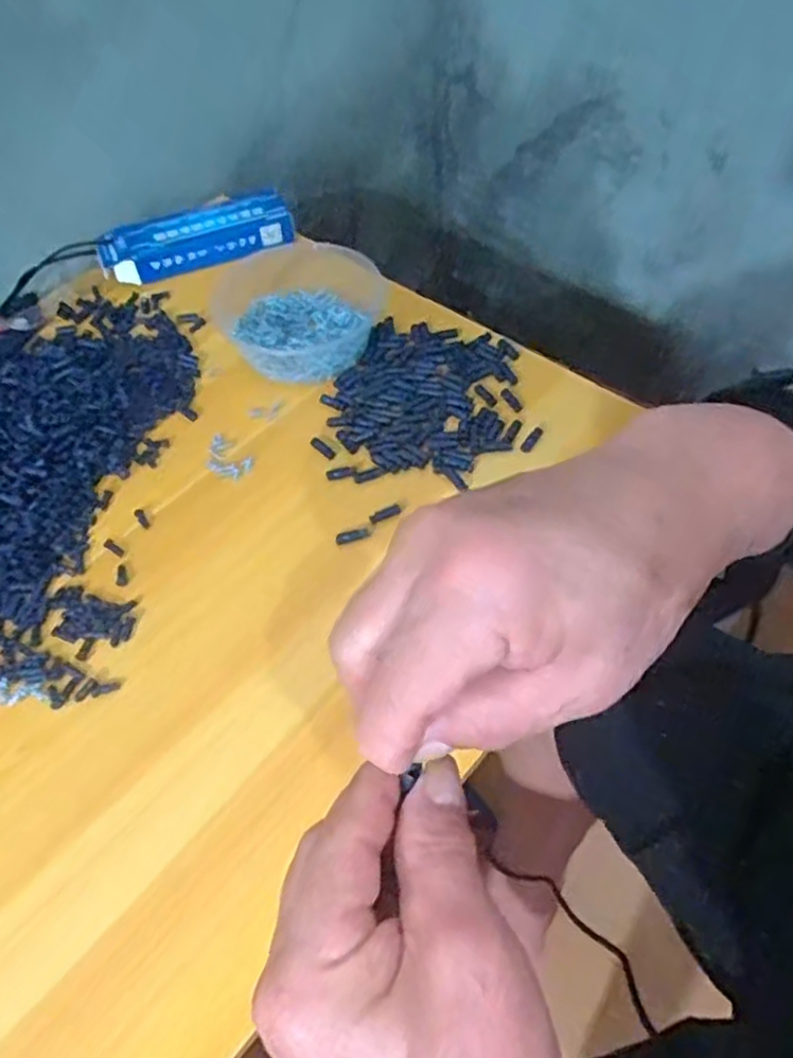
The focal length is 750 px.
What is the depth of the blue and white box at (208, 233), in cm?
71.3
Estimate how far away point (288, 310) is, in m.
0.627
